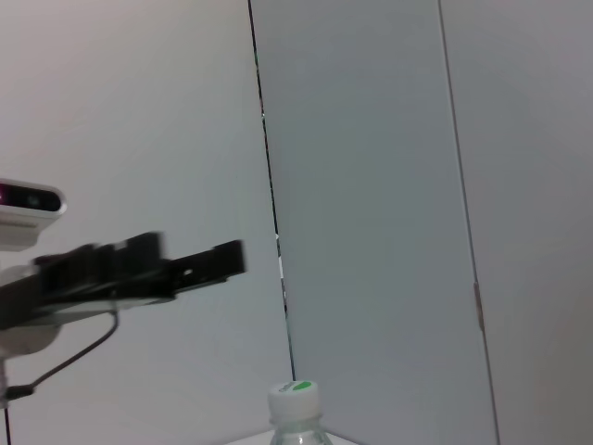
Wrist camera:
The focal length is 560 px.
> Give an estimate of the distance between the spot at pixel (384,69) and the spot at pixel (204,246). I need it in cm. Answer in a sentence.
The straight-line distance between the spot at pixel (384,69) and the spot at pixel (204,246) is 37.6 cm.
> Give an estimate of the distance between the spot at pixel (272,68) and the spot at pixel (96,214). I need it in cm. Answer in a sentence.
The straight-line distance between the spot at pixel (272,68) and the spot at pixel (96,214) is 34.3 cm.
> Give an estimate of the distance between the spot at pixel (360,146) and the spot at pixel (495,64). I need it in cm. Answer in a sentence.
The straight-line distance between the spot at pixel (360,146) and the spot at pixel (495,64) is 21.3 cm.
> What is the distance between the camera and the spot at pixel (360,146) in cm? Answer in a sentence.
In camera coordinates, the spot at pixel (360,146) has a depth of 70.1 cm.
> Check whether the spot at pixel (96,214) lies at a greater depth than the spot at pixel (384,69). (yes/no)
Yes.
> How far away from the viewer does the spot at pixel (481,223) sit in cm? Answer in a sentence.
From the viewpoint of this photo, the spot at pixel (481,223) is 55.0 cm away.
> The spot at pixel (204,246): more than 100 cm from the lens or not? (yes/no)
No.
